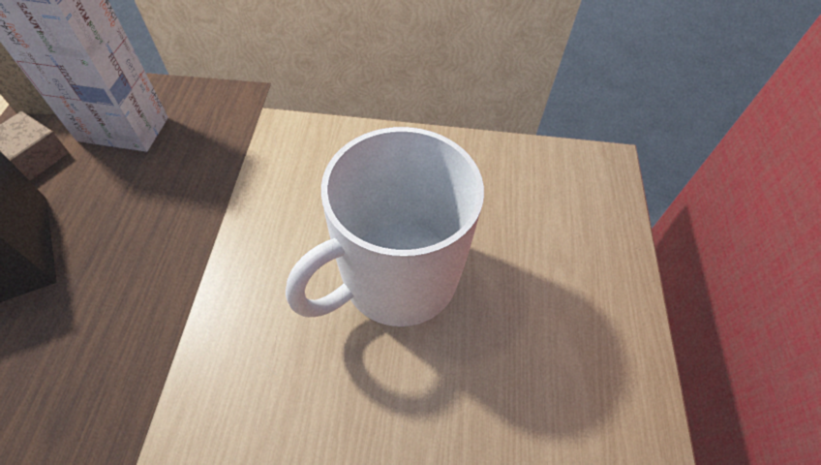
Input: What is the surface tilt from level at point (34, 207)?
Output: 90 degrees
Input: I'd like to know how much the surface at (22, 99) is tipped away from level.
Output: 90 degrees
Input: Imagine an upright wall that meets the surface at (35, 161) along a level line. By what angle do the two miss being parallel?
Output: 0 degrees
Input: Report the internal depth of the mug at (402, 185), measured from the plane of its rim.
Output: 8.8cm
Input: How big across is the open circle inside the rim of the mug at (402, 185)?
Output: 7.8cm
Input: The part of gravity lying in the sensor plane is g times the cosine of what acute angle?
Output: 57 degrees
